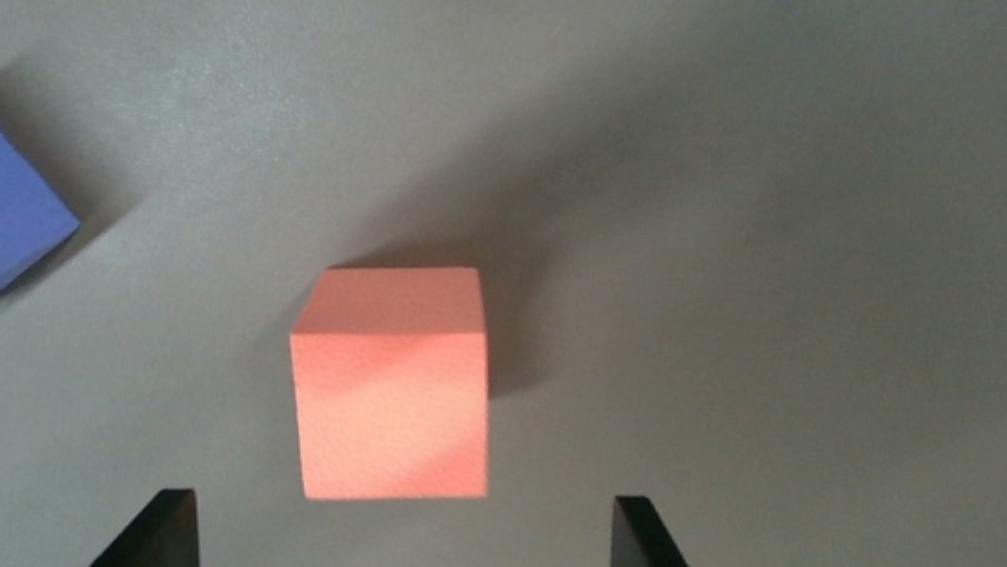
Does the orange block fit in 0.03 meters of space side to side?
no
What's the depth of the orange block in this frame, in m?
about 0.210 meters
